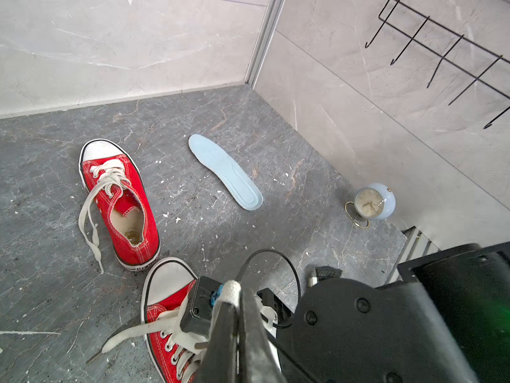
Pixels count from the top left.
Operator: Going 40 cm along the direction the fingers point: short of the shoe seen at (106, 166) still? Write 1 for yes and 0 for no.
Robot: 0
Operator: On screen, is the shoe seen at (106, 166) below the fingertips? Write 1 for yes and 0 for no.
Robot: 0.
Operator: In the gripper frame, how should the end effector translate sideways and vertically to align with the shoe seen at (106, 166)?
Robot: Left 22.7 cm / down 5.5 cm.
